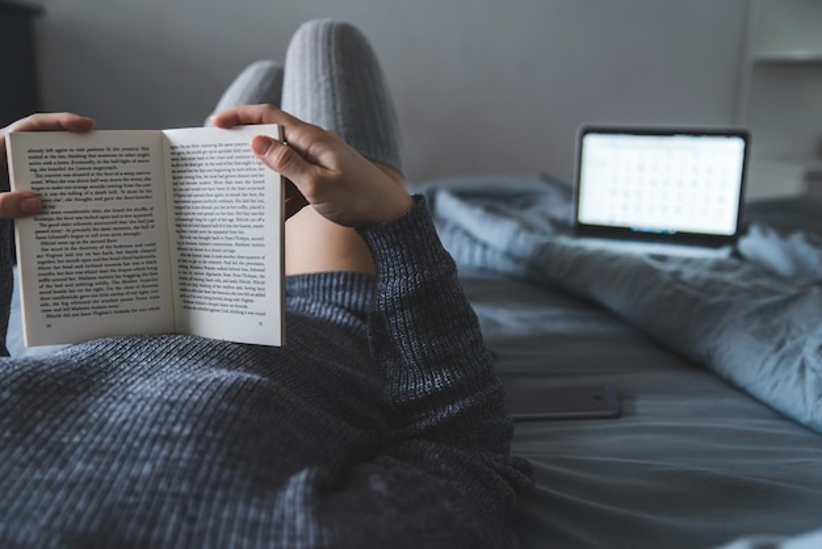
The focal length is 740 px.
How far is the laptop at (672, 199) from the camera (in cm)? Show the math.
Edge pixels: (574, 190), (744, 190)
Physical size across the line of sight ≈ 34.7 cm
Apparent size = 744 − 574 = 170 px
Distance = focal length × physical size ÷ apparent size = 740 × 34.7 ÷ 170 = 151.0 cm
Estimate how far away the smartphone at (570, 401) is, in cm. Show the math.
Edge pixels: (506, 405), (621, 401)
Physical size across the line of sight ≈ 13.3 cm
Apparent size = √((621 − 506)² + (405 − 401)²) = 115 px
Distance = focal length × physical size ÷ apparent size = 740 × 13.3 ÷ 115 = 85.6 cm
